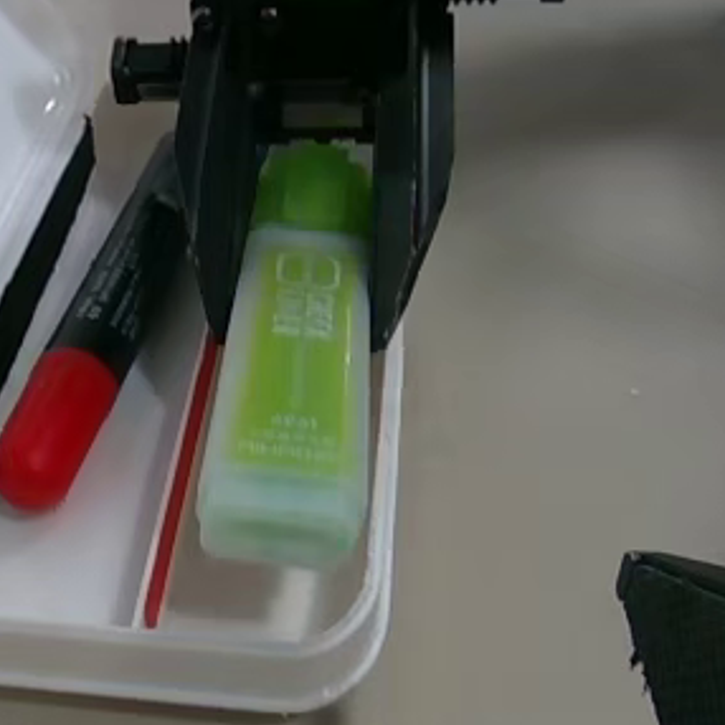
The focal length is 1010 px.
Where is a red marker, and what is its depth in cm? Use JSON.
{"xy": [72, 389], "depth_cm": 20.8}
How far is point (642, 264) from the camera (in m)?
0.23
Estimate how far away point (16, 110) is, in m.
0.25
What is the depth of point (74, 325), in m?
0.22
